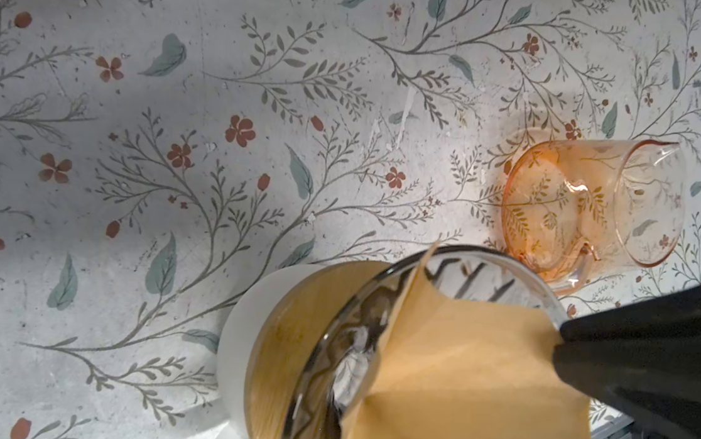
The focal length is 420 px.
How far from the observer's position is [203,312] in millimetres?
234

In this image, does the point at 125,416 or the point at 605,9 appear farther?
the point at 605,9

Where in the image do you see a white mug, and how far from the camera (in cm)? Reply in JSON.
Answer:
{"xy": [233, 344], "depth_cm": 22.0}

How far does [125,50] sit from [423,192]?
0.634 ft

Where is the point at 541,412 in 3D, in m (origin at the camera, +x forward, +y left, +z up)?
(0.135, -0.064, -0.061)

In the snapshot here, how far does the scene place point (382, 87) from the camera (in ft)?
0.965

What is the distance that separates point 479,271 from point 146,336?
0.182m

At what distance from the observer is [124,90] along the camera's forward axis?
0.749 feet

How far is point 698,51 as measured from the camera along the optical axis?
17.94 inches

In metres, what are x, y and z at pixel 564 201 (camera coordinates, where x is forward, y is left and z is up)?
(0.359, -0.179, 0.012)

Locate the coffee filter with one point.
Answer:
(465,422)

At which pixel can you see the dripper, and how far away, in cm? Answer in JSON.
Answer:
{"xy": [328, 351], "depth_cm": 10.5}

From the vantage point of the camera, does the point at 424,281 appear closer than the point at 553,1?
Yes

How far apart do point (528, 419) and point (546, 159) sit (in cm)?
25.5

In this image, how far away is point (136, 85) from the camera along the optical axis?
231 mm

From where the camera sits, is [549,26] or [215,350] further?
[549,26]

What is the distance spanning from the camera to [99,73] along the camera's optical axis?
8.83 inches

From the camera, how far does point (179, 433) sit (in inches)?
8.80

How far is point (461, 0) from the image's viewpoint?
0.327 metres

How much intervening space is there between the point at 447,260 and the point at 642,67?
411 mm
